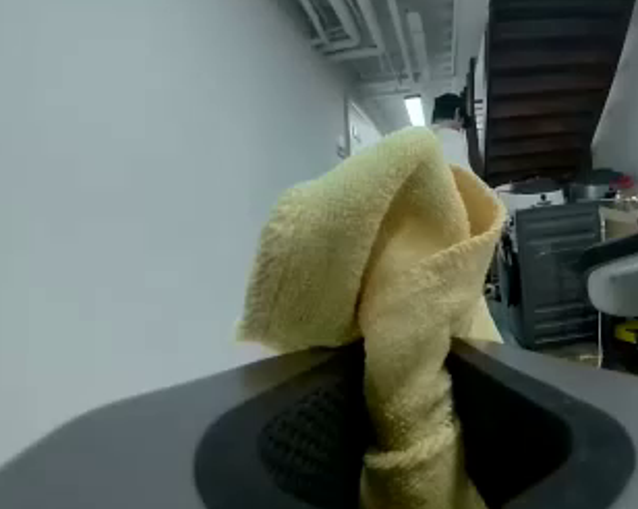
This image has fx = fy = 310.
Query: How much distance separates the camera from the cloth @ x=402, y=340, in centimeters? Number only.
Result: 8
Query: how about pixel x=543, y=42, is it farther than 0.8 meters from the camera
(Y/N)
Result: Y
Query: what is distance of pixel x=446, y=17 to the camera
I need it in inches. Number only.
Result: 79
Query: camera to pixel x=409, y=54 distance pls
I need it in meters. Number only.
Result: 2.30
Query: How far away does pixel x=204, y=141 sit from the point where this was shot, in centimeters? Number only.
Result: 119
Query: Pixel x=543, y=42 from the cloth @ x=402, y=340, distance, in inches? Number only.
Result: 116
